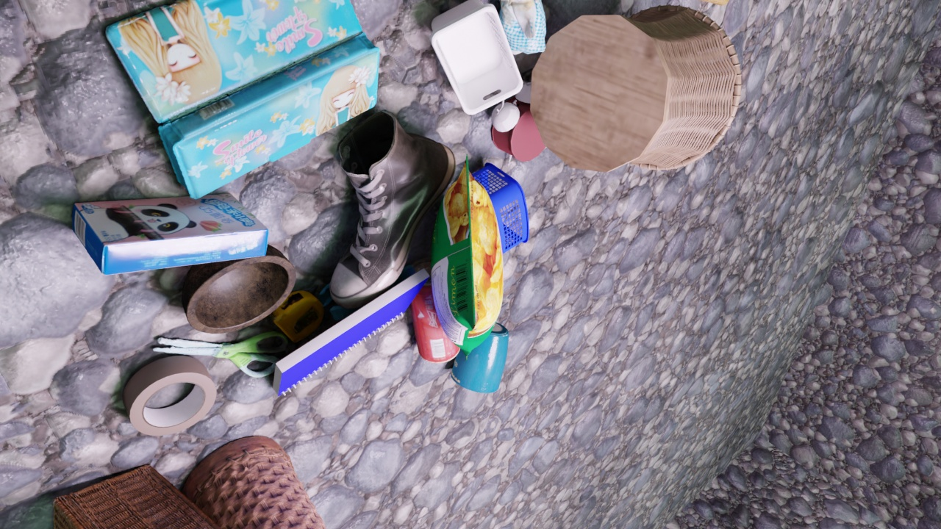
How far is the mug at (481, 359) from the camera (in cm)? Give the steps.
Edge pixels: (495, 324), (495, 391)
Actual size ≈ 11.4 cm
Size in pixels = 391 - 324 = 67 px
Focal length ≈ 670 px
Depth = focal length * actual size / size in pixels = 670 * 11.4 / 67 = 114.0 cm
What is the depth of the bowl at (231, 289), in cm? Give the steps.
Edge pixels: (183, 307), (296, 276)
Actual size ≈ 12.6 cm
Size in pixels = sqrt((296 - 183)^2 + (307 - 276)^2) = 117 px
Depth = focal length * actual size / size in pixels = 670 * 12.6 / 117 = 72.2 cm
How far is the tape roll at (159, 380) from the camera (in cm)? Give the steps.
Edge pixels: (123, 395), (216, 395)
Actual size ≈ 10.6 cm
Size in pixels = 216 - 123 = 93 px
Depth = focal length * actual size / size in pixels = 670 * 10.6 / 93 = 76.4 cm
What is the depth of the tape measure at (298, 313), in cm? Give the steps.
Edge pixels: (317, 297), (282, 332)
Actual size ≈ 6.2 cm
Size in pixels = sqrt((317 - 282)^2 + (332 - 297)^2) = 49 px
Depth = focal length * actual size / size in pixels = 670 * 6.2 / 49 = 84.8 cm
